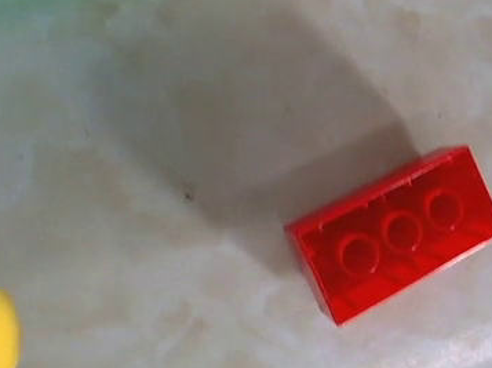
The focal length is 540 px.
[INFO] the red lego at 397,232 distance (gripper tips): 9 centimeters.
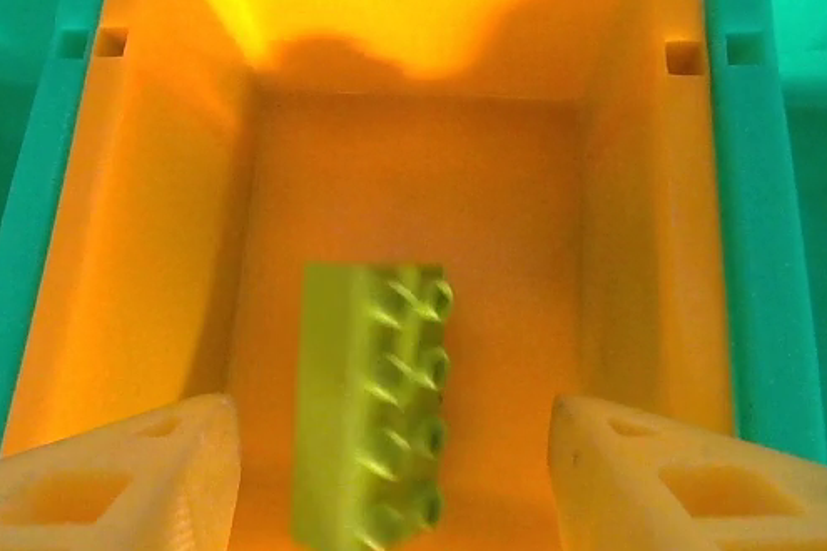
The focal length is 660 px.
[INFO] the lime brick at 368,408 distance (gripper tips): 4 centimeters.
